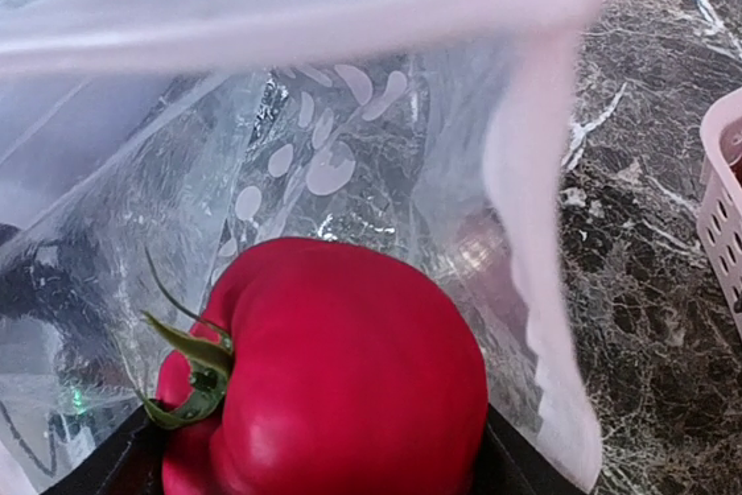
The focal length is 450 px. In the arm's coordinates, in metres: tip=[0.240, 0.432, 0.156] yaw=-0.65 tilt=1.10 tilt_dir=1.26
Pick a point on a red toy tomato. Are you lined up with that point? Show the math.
Red toy tomato: at (328, 387)
Going straight down, the gripper lands at: (316, 427)
Gap right in the image ≈ 0.023 m
Gap up in the image ≈ 0.004 m
Image right, in the arm's axes = (cos(yaw), sin(yaw)) = (cos(-0.65), sin(-0.65)) = (0.796, -0.605)
Image up, in the arm's axes = (-sin(yaw), cos(yaw)) = (0.605, 0.796)
Move = gap right * image right + gap up * image up = 0.023 * (0.796, -0.605) + 0.004 * (0.605, 0.796) = (0.021, -0.011) m
Goal = tip + move = (0.240, 0.432) + (0.021, -0.011) = (0.261, 0.421) m
Length of the move = sqrt(0.021^2 + (-0.011)^2) = 0.024 m
Lined up (within 0.02 m)? 0.024 >= 0.02, so no
